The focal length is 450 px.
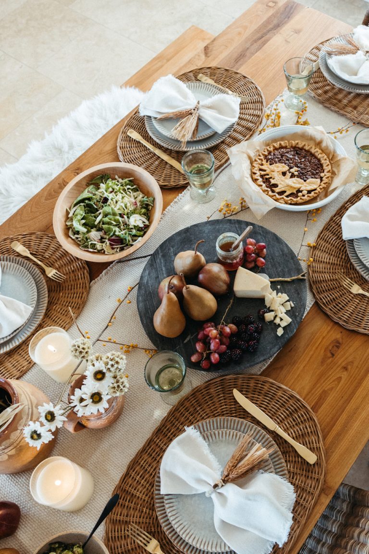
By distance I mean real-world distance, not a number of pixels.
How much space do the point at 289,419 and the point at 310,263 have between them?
0.43 metres

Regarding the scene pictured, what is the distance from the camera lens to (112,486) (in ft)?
3.43

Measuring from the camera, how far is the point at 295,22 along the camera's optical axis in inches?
69.9

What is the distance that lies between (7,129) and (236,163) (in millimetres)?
2177

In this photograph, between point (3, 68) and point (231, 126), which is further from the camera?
point (3, 68)

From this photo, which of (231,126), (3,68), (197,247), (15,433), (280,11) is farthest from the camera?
(3,68)

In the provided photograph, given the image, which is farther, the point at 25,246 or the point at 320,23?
the point at 320,23

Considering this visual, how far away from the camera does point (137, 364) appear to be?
1188mm

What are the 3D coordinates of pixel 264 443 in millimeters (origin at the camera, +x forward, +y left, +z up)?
(1001, -177, -368)

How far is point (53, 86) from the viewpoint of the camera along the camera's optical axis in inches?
124

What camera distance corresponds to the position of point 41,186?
223 cm

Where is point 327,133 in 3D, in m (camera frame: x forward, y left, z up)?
(1.49, -0.47, 0.47)

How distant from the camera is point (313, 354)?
45.2 inches

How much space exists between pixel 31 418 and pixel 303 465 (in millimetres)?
606

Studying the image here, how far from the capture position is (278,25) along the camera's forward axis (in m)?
1.78

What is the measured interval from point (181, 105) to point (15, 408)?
109 cm

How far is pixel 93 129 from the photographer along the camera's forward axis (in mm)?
2402

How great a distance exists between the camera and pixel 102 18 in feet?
11.4

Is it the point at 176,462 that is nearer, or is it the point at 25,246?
the point at 176,462

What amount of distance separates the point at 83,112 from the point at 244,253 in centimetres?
169

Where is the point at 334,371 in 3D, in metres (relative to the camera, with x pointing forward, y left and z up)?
(1.12, -0.37, -0.23)

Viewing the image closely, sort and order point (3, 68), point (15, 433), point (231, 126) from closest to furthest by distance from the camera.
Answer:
point (15, 433) < point (231, 126) < point (3, 68)

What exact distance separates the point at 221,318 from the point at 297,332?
0.20m
